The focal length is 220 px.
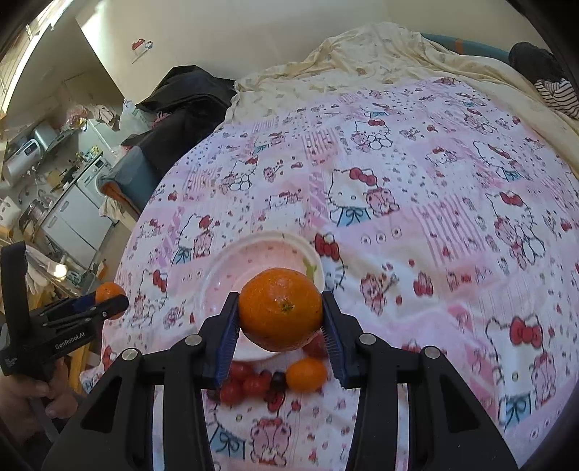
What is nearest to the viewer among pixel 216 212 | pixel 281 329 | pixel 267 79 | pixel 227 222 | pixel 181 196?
pixel 281 329

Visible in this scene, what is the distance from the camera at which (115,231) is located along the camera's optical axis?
6.971 feet

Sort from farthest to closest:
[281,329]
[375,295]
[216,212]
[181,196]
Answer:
[181,196], [216,212], [375,295], [281,329]

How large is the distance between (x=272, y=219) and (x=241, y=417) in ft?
1.002

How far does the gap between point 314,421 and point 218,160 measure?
65.4 cm

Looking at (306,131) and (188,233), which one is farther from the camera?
(306,131)

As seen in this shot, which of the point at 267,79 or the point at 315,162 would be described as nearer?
the point at 315,162

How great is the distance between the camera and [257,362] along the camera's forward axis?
0.251 metres

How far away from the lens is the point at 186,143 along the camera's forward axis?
2.800ft

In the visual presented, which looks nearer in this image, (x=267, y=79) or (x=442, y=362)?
(x=442, y=362)

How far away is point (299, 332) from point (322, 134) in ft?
1.670

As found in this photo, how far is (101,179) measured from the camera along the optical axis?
17.92 inches

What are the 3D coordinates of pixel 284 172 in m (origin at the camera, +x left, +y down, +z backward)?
(-0.008, -0.147, -0.468)

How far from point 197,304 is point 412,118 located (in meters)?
0.607

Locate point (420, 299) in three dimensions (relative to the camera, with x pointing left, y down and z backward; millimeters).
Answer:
(-162, 68, -215)

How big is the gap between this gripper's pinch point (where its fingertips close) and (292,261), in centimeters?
19.9

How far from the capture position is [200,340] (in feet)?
0.237

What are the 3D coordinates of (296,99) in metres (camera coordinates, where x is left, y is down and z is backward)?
(-0.066, -0.596, -0.810)

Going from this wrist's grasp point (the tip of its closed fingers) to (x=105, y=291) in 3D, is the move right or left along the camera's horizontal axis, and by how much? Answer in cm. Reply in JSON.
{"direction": "left", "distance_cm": 19.7}

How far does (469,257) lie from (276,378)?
0.268 metres

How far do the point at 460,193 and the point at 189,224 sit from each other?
1.717 ft

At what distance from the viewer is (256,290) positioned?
101 millimetres

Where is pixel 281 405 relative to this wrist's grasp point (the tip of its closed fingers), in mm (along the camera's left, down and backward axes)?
(0, 146, -70)

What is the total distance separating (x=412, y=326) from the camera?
201 millimetres

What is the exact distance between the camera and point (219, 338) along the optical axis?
7.6 cm

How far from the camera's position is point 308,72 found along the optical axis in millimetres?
1016

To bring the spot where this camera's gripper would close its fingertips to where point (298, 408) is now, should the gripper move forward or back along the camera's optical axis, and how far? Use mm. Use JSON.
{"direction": "forward", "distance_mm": 62}
